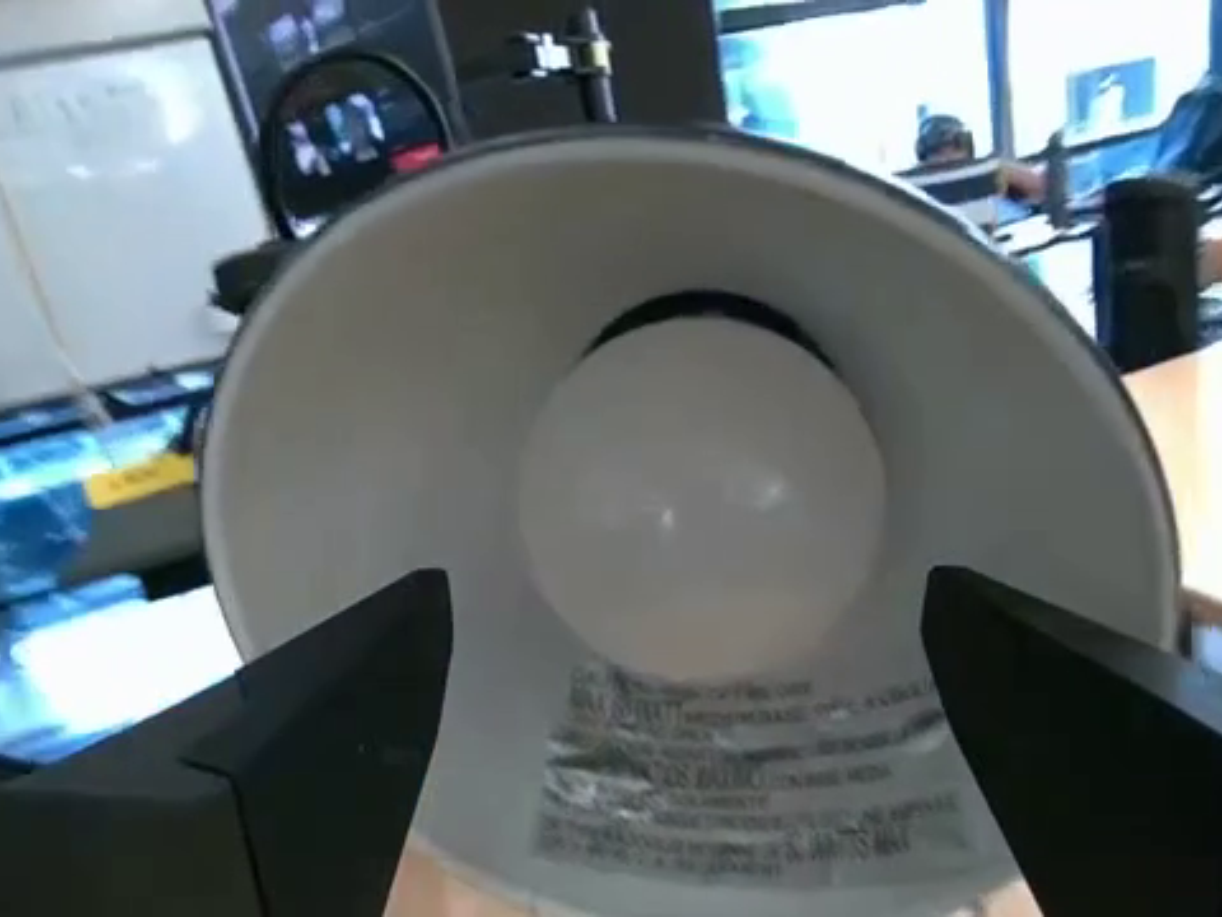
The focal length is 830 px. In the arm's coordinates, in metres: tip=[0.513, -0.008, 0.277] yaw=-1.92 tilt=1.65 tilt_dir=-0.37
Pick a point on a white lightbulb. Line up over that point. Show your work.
White lightbulb: at (703, 497)
Going straight down, the gripper lands: below the picture
Gap right in the picture ≈ 0.005 m
Gap up in the picture ≈ 0.047 m
Picture right, in the arm's axes = (cos(yaw), sin(yaw)) = (cos(-1.92), sin(-1.92)) = (-0.342, -0.940)
Picture up, in the arm's axes = (-sin(yaw), cos(yaw)) = (0.940, -0.342)
Move = gap right × picture right + gap up × picture up = 0.005 × (-0.342, -0.940) + 0.047 × (0.940, -0.342) = (0.042, -0.021) m
Goal = tip + move = (0.513, -0.008) + (0.042, -0.021) = (0.555, -0.029) m
Distance to move = √(0.042² + (-0.021)²) = 0.047 m
Already lined up (within 0.02 m)? 0.047 ≥ 0.02, so no
